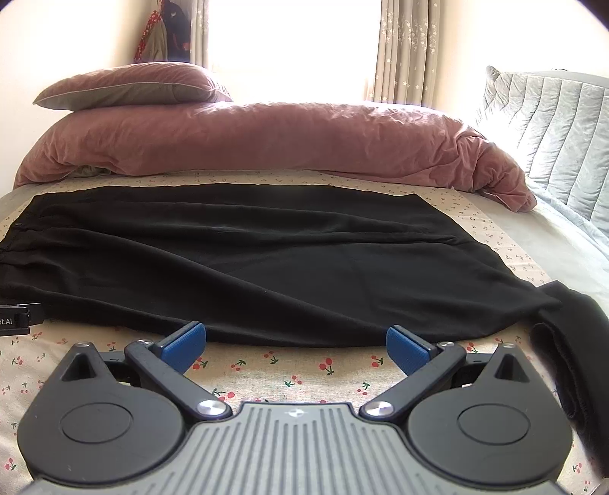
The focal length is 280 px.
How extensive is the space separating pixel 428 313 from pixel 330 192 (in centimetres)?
34.8

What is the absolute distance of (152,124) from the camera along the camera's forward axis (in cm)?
58.2

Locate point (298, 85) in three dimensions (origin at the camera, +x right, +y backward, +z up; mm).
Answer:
(21, -2158, 1517)

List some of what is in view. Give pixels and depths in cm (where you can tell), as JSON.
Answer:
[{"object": "rolled pink duvet", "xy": [265, 140], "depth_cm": 62.3}, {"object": "pink pillow", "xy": [128, 89], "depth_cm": 59.9}, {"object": "grey quilted headboard", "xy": [551, 125]}]

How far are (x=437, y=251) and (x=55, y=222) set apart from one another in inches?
26.61

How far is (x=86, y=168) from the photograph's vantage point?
2.116ft

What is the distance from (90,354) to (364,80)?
103.94 inches

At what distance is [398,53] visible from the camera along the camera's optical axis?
1899 millimetres

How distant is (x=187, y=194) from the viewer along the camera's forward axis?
0.519 meters

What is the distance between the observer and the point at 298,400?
0.201 metres

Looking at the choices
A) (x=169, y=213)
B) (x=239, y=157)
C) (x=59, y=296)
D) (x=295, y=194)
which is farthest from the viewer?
(x=239, y=157)

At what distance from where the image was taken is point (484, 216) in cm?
57.0

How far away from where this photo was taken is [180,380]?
6.8 cm

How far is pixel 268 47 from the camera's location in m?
1.985

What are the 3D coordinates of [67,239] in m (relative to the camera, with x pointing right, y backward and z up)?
(-0.365, -0.345, 0.032)

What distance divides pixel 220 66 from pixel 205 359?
2663 millimetres

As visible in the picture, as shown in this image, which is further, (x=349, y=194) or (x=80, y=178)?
(x=80, y=178)

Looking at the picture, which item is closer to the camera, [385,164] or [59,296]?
[59,296]
